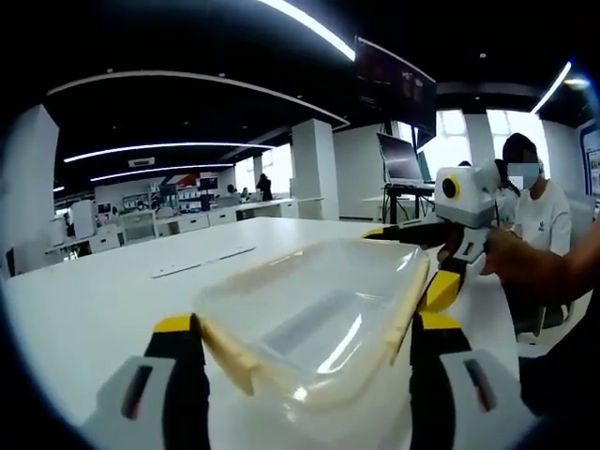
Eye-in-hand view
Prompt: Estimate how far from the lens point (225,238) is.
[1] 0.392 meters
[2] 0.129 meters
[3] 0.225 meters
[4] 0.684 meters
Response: 4

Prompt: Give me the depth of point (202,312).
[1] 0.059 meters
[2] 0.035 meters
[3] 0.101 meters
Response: 3

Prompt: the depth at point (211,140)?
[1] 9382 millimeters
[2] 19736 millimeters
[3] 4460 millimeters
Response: 3

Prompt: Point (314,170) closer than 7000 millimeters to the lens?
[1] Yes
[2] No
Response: 1

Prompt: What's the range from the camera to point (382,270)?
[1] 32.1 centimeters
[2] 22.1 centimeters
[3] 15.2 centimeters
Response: 2

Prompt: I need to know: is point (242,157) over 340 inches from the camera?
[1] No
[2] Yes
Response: 1

